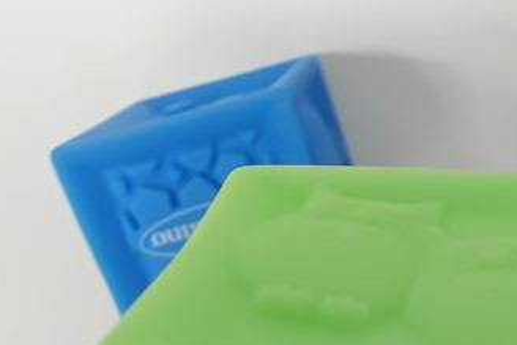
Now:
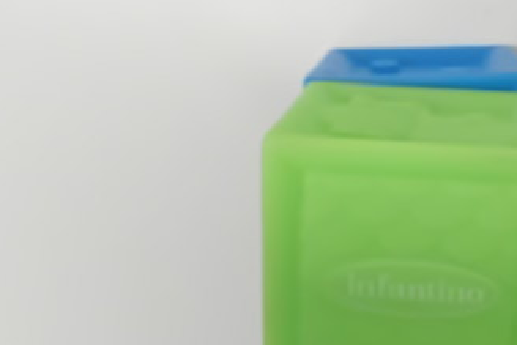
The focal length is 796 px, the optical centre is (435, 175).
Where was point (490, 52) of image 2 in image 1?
[292, 65]
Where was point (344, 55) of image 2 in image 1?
[136, 109]
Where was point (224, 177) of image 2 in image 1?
[72, 259]
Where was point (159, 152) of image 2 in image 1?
[1, 249]
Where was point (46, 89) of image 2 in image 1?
out of view
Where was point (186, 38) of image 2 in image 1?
out of view
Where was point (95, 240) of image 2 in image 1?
out of view
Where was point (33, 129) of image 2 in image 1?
out of view
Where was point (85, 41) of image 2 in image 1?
out of view
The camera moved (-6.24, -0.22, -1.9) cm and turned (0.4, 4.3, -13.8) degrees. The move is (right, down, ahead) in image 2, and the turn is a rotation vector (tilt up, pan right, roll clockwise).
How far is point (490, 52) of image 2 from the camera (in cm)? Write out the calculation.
In image 1: (292, 65)
Lens distortion: small
Corrected for the turn = (292, 65) rotated by (-0.4, -4.3, 13.8) degrees = (261, 30)
Disparity in x = 261 - 490 = -229 px
Pixels from centre = 261 - 435 = -174 px
Depth = (focal length * move right - pixels from centre * move ahead) / disparity = (796 * (-6.24) - (-174) * (-1.9)) / (-229) = (-4967.04 - 330.6) / (-229) = -5297.64 / (-229) = 23.1 cm
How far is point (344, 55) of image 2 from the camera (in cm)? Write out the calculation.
In image 1: (136, 109)
Lens distortion: small
Corrected for the turn = (136, 109) rotated by (-0.4, -4.3, 13.8) degrees = (91, 34)
Disparity in x = 91 - 344 = -253 px
Pixels from centre = 91 - 435 = -344 px
Depth = (focal length * move right - pixels from centre * move ahead) / disparity = (796 * (-6.24) - (-344) * (-1.9)) / (-253) = (-4967.04 - 653.6) / (-253) = -5620.64 / (-253) = 22.2 cm
